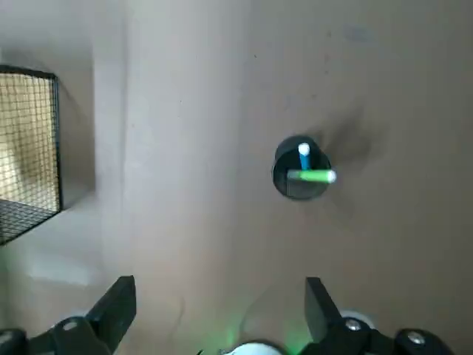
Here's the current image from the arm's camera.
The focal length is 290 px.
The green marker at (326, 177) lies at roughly forty-two centimetres from the camera.
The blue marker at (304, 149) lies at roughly forty-one centimetres from the camera.
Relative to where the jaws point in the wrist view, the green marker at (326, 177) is three centimetres up.
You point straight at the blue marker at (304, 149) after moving ten centimetres right and seven centimetres up.
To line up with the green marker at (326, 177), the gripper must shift right.
